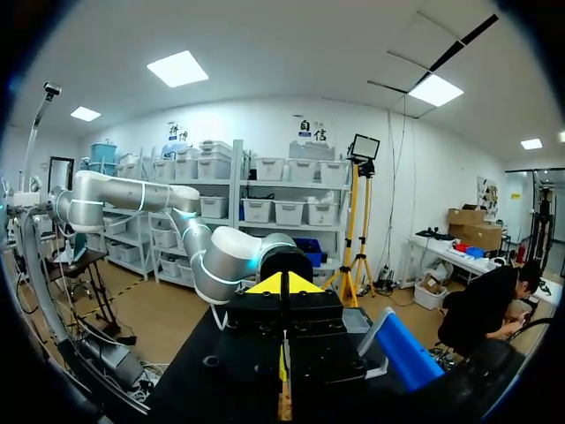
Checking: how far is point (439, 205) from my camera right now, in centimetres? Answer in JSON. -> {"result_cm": 231.4}
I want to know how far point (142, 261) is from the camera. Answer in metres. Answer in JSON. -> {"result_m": 1.905}
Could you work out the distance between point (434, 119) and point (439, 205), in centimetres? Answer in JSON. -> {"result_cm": 143.3}
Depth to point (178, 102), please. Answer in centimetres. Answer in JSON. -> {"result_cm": 224.1}
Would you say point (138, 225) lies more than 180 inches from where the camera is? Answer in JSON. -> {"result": false}
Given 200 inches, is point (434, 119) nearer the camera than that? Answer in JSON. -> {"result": true}
